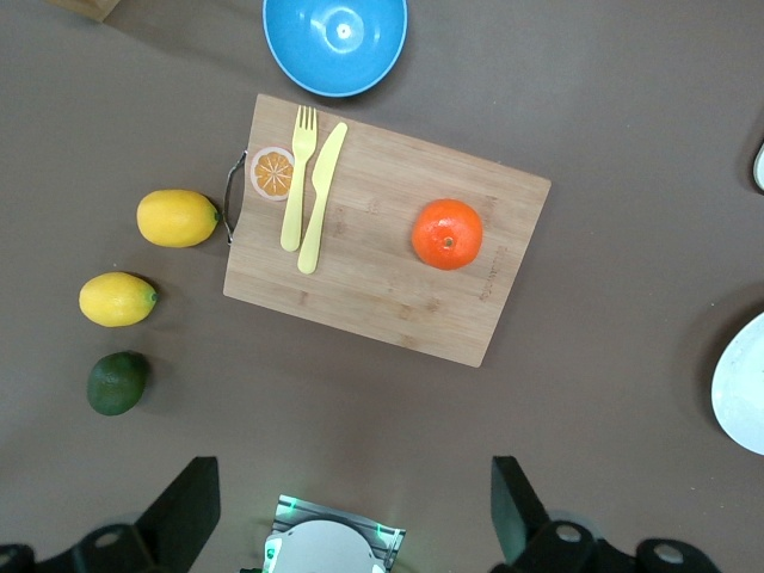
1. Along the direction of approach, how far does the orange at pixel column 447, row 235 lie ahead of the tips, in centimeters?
31.0 cm from the fingertips.
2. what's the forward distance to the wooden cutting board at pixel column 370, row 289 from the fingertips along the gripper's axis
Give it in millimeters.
390 mm from the fingertips.
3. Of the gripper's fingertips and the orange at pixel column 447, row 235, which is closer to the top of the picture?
The orange at pixel column 447, row 235 is closer to the top edge than the gripper's fingertips.
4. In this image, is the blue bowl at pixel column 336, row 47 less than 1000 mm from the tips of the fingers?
yes
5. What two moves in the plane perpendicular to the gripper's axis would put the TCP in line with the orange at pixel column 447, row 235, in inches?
It's 2.8 in to the right and 3.6 in up.
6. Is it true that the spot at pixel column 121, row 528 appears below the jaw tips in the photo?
Yes.
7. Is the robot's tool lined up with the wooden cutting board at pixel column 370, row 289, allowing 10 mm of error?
no
